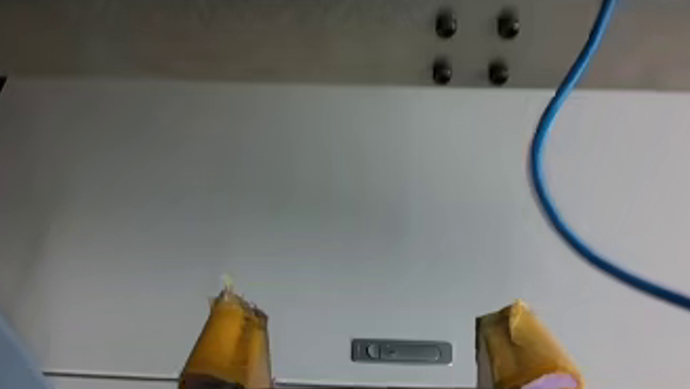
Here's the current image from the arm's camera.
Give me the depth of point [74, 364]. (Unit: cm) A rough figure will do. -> I'd say 75 cm.
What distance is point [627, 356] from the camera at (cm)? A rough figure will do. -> 70 cm.
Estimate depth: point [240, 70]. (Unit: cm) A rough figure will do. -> 35 cm.
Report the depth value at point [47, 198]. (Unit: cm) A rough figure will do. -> That's 89 cm.
